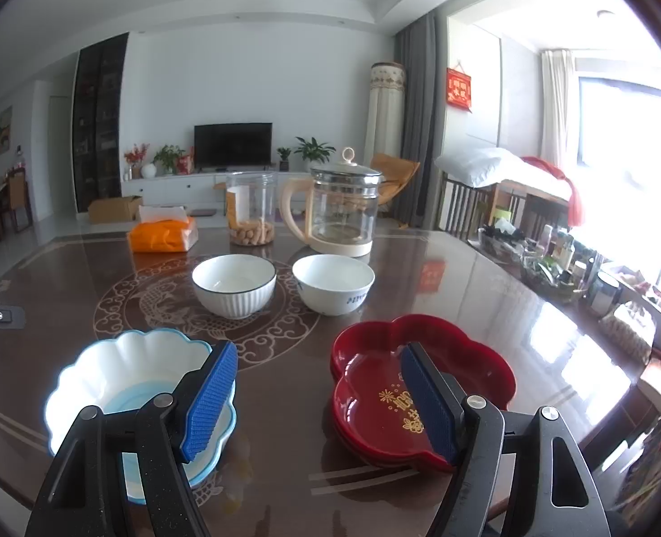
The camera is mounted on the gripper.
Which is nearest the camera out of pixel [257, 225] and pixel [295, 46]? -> pixel [257, 225]
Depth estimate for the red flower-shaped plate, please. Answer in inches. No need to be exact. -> roughly 10 inches
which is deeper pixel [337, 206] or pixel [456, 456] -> pixel [337, 206]
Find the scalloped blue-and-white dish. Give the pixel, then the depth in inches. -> [126, 370], 8 inches
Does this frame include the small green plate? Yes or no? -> no
